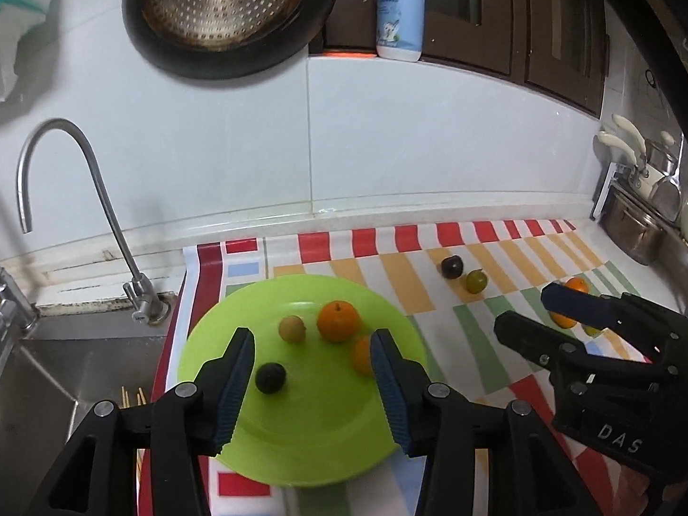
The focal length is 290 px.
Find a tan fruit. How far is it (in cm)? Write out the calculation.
Position in the image: (292, 329)
Edges: (292, 315), (292, 344)
Apparent size = 344 − 315 = 29 px
Actual size ≈ 2.7 cm
Distance from the camera = focal length × actual size / apparent size = 290 × 2.7 / 29 = 27.0 cm
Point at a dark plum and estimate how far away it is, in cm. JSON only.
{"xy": [271, 378], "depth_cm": 22.3}
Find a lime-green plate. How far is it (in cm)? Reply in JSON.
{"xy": [297, 442], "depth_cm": 19.4}
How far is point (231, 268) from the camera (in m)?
0.371
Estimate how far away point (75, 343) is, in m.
0.288
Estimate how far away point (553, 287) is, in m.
0.136
